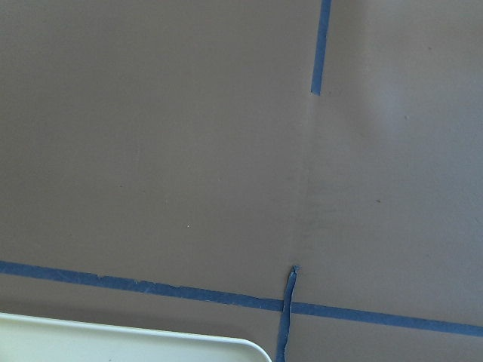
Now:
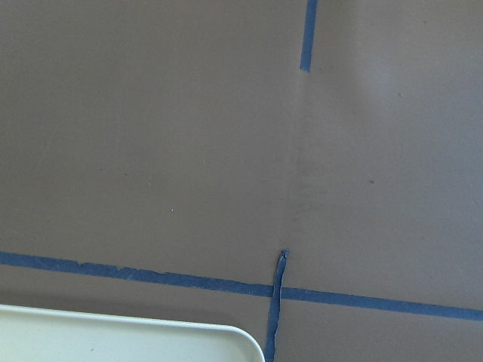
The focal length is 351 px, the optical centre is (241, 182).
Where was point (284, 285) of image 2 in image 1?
[294, 300]
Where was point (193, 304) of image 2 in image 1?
[207, 317]
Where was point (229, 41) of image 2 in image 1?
[244, 65]
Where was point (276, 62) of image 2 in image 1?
[288, 86]
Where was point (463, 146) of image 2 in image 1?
[466, 168]
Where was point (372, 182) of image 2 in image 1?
[379, 201]
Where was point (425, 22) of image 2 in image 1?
[430, 48]
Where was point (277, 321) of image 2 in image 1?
[287, 335]
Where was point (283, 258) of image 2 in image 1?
[293, 274]
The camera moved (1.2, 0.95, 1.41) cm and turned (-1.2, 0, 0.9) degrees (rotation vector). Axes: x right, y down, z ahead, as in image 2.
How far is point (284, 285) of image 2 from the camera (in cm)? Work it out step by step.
Same point in image 1: (294, 300)
Lens distortion: small
Without the rotation = (294, 300) rotated by (1.2, 0, -0.9) degrees = (295, 291)
Disparity in x = 295 - 284 = 11 px
Pixels from centre = 295 - 241 = 54 px
Depth = (focal length · move right - pixels from centre · move ahead) / disparity = (351 · 1.2 - 54 · 1.41) / 11 = (421.2 - 76.14) / 11 = 345.06 / 11 = 31.4 cm
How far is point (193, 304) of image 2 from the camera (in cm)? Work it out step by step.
Same point in image 1: (207, 317)
Lens distortion: small
Without the rotation = (207, 317) rotated by (1.2, 0, -0.9) degrees = (209, 309)
Disparity in x = 209 - 193 = 16 px
Pixels from centre = 209 - 241 = -32 px
Depth = (focal length · move right - pixels from centre · move ahead) / disparity = (351 · 1.2 - (-32) · 1.41) / 16 = (421.2 - (-45.12)) / 16 = 466.32 / 16 = 29.1 cm
